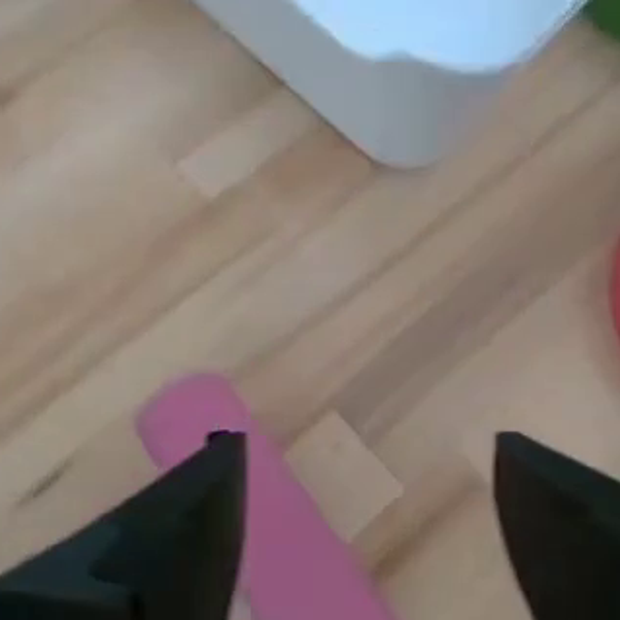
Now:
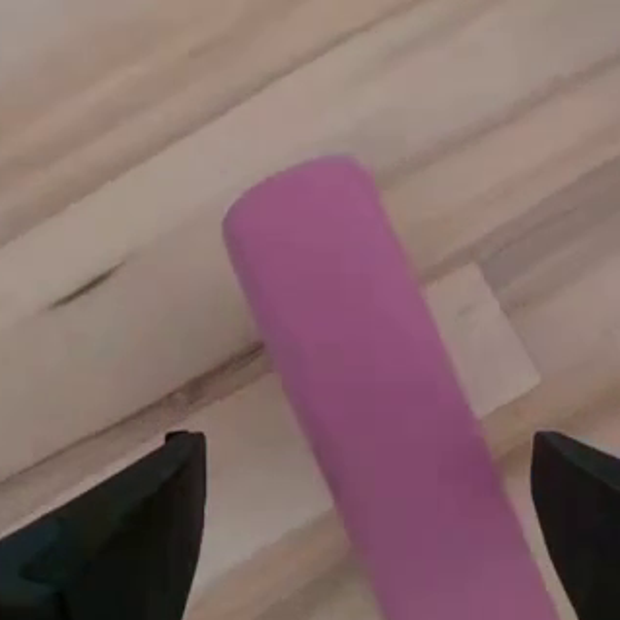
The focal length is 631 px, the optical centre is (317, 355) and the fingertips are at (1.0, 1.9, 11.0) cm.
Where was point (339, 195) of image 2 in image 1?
[210, 392]
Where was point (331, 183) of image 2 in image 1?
[203, 392]
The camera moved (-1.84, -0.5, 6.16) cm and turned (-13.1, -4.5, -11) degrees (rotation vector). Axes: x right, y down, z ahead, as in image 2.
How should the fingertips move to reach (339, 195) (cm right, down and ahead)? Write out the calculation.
In image 1: (210, 392)
Lens distortion: small
Corrected for the turn = (210, 392) rotated by (13.1, 4.5, 11) degrees = (268, 231)
Disparity in x = 268 - 339 = -71 px
Pixels from centre = 268 - 317 = -49 px
Depth = (focal length * move right - pixels from centre * move ahead) / disparity = (631 * (-1.84) - (-49) * 6.16) / (-71) = (-1161.04 - (-301.84)) / (-71) = -859.2 / (-71) = 12.1 cm
Right of the camera = (x - centre x) * depth / focal length = (339 - 317) * 12.1 / 631 = 0.4 cm
Down from the camera = (y - centre y) * depth / focal length = (195 - 355) * 12.1 / 631 = -3.1 cm
Offset = (right, down, depth) - fingertips = (0.4, -3.1, 12.1) - (1.0, 1.9, 11.0) = (-0.6, -5.0, 1.1) cm
Between the fingers? no
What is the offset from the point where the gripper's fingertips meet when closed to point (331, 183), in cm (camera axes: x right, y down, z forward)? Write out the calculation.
In image 1: (203, 392)
Lens distortion: small
Corrected for the turn = (203, 392) rotated by (13.1, 4.5, 11) degrees = (261, 230)
Disparity in x = 261 - 331 = -70 px
Pixels from centre = 261 - 317 = -56 px
Depth = (focal length * move right - pixels from centre * move ahead) / disparity = (631 * (-1.84) - (-56) * 6.16) / (-70) = (-1161.04 - (-344.96)) / (-70) = -816.08 / (-70) = 11.7 cm
Right of the camera = (x - centre x) * depth / focal length = (331 - 317) * 11.7 / 631 = 0.3 cm
Down from the camera = (y - centre y) * depth / focal length = (183 - 355) * 11.7 / 631 = -3.2 cm
Offset = (right, down, depth) - fingertips = (0.3, -3.2, 11.7) - (1.0, 1.9, 11.0) = (-0.7, -5.1, 0.7) cm
Between the fingers? no
